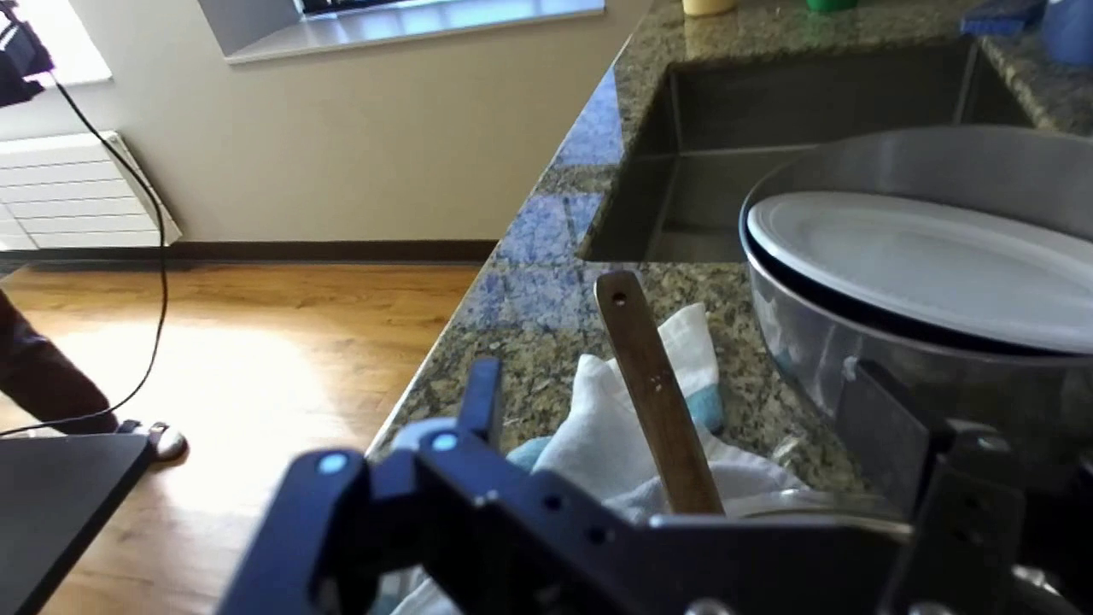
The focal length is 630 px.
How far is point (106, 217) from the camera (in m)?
2.705
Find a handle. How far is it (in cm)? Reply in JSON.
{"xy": [620, 297], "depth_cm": 31.1}
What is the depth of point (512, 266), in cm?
57.4
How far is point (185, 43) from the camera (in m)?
2.140
